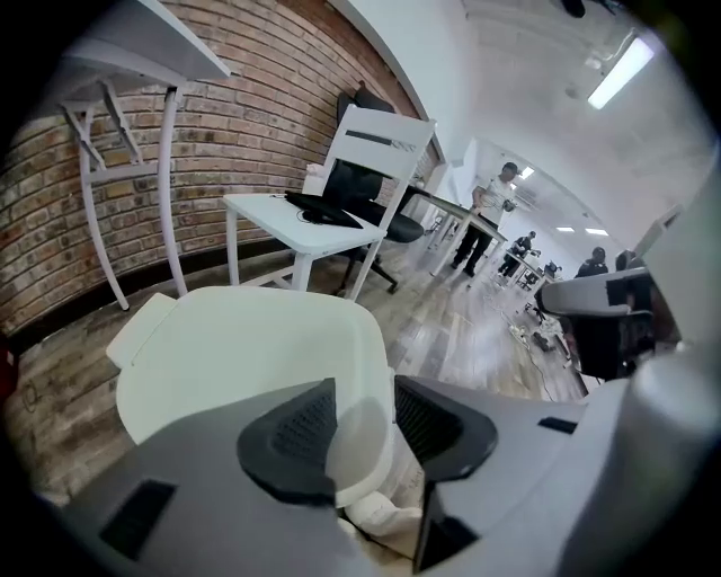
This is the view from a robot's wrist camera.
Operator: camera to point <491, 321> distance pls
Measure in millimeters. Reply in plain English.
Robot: It's about 1412 millimetres away.
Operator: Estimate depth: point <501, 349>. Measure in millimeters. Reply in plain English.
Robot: The depth is 1076 millimetres.
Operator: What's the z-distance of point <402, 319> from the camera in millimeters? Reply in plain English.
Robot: It's about 924 millimetres away.
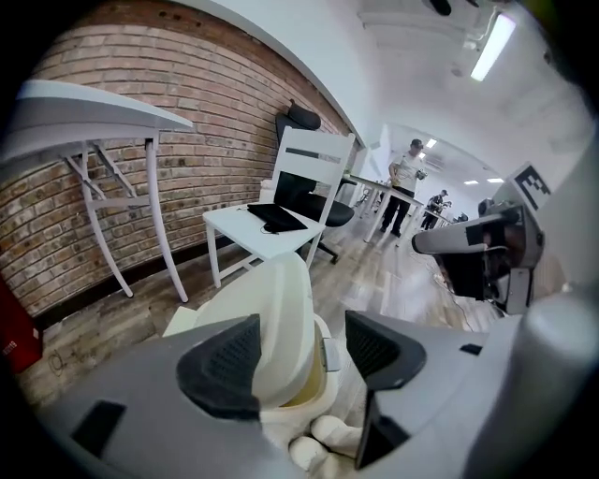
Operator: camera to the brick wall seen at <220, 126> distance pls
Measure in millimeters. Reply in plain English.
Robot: It's about 577 millimetres away.
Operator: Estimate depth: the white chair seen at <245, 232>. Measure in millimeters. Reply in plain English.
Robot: The depth is 432 millimetres.
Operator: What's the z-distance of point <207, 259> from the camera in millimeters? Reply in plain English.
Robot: It's about 821 millimetres away.
